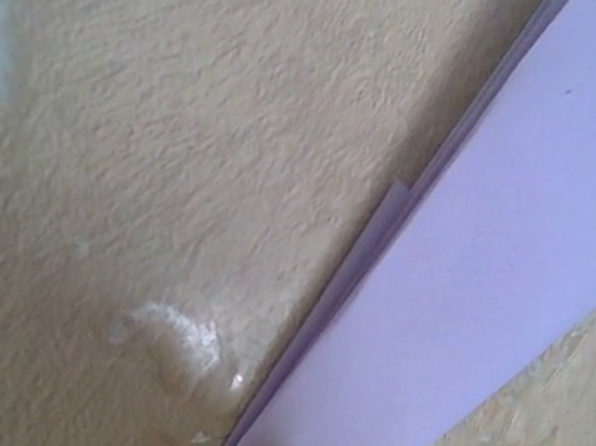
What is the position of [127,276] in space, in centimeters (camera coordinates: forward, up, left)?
(7.2, -0.6, 1.7)

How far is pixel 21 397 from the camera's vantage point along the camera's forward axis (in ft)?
0.22

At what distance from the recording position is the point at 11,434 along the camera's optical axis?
67 mm

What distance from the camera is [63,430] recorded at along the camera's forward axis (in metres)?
0.07

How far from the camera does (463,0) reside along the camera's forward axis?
94mm

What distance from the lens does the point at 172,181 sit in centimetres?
7.3

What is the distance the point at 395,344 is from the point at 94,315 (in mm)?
45

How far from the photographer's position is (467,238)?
0.10 meters

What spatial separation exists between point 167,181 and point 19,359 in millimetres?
22

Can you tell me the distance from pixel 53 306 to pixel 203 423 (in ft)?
0.08

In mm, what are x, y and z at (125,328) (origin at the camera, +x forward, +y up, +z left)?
(73, -11, 18)

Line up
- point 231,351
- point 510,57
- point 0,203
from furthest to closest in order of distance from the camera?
point 510,57 > point 231,351 > point 0,203

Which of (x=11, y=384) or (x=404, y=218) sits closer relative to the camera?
(x=11, y=384)

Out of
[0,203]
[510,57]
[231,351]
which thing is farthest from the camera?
[510,57]

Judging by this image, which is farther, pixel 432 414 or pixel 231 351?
pixel 432 414

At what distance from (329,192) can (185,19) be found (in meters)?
0.03

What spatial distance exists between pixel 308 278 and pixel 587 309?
6.8cm

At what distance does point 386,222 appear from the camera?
0.308 feet

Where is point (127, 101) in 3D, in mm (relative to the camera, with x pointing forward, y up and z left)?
(68, 12, 16)

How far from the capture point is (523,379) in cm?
12.5

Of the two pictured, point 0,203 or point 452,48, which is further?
point 452,48

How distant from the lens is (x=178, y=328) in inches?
3.03
